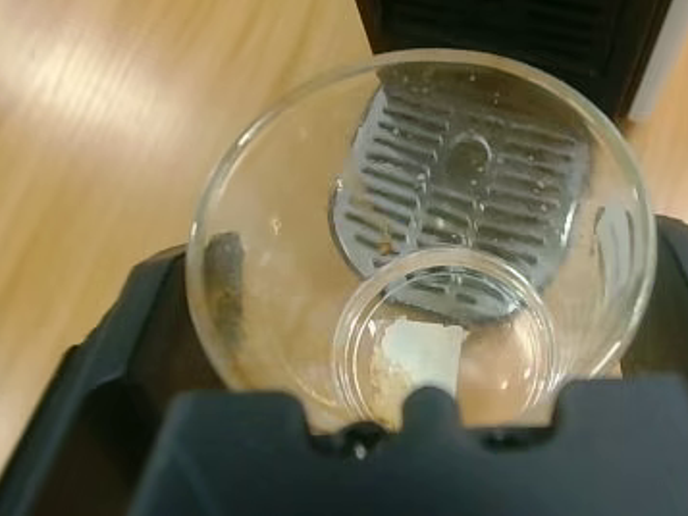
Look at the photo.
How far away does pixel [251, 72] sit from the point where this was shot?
That's 26.2 cm.
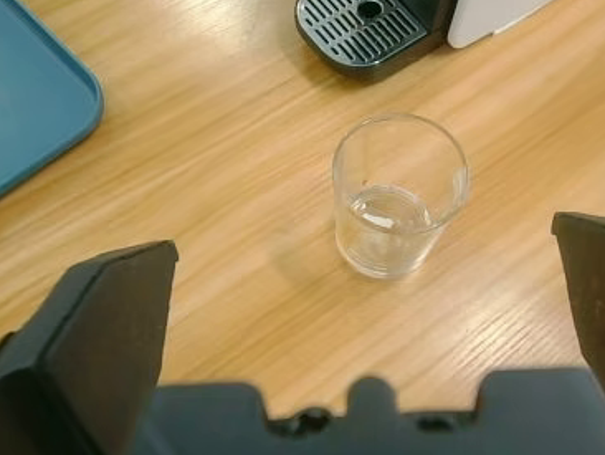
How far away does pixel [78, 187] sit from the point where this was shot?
That's 34.9 cm.
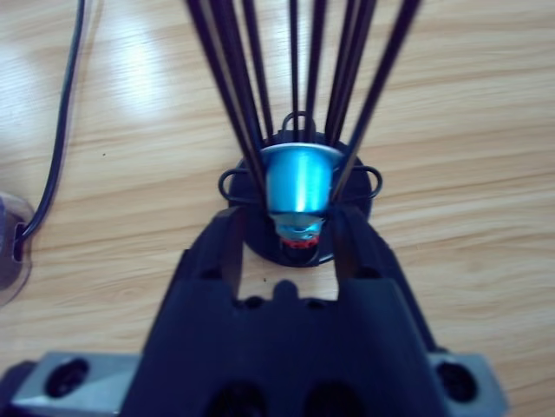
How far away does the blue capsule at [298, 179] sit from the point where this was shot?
That's 9.1 cm.
